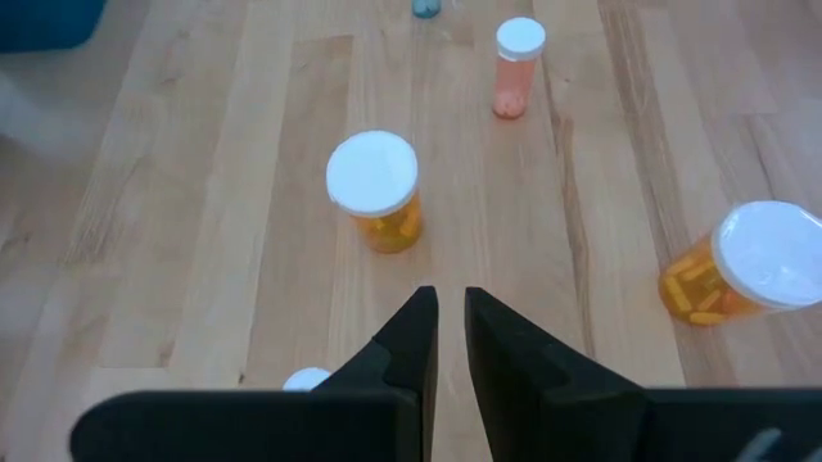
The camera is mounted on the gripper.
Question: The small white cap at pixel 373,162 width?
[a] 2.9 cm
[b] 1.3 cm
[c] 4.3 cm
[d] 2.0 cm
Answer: [c]

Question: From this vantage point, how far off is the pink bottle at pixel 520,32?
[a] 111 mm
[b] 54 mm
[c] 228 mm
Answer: [c]

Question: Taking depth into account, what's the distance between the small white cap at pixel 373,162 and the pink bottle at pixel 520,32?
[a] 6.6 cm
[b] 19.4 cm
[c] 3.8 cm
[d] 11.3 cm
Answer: [d]

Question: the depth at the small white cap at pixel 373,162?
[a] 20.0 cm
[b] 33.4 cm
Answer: [a]

